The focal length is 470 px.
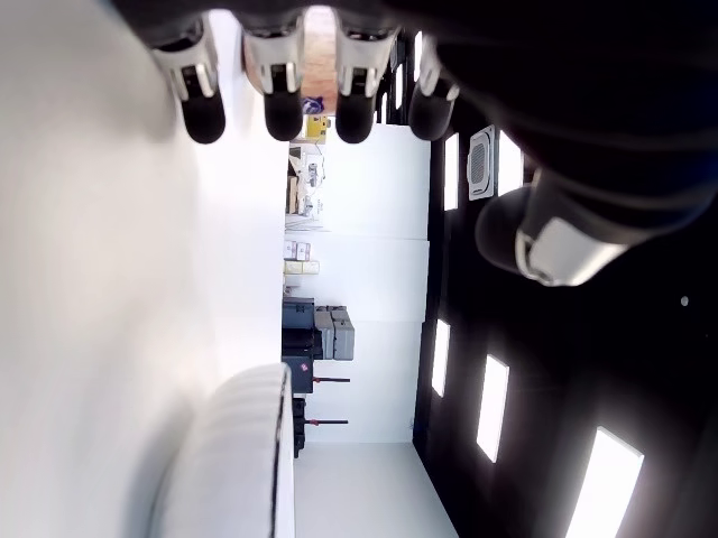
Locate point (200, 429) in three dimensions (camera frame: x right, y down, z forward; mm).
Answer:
(-44, 45, 121)

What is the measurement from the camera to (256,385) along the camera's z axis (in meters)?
0.128

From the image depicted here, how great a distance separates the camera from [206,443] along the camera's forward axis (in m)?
0.112

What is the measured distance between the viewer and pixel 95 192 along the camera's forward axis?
84mm

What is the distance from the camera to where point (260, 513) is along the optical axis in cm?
8.9

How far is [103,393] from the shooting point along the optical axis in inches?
3.57

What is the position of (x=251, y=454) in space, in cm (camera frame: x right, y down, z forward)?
(-2.5, 4.4, 10.3)

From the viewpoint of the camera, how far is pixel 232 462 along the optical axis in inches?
4.03

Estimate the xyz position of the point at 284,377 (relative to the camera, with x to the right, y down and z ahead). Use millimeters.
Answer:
(-21, 31, 132)

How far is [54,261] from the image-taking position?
6.9 cm

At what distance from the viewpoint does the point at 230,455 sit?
0.104 meters

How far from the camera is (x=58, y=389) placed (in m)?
0.070
